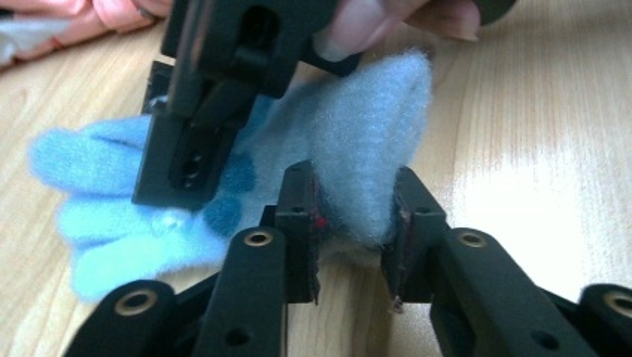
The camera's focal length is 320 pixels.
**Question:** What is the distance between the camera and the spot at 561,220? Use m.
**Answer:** 0.105 m.

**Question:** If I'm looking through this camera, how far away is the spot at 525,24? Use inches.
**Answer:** 5.9 in.

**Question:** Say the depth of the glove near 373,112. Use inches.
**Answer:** 3.4 in.

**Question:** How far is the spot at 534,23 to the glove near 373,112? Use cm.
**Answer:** 12.1 cm.

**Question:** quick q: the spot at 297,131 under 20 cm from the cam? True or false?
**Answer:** True.

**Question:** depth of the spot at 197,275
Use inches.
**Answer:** 4.0 in.

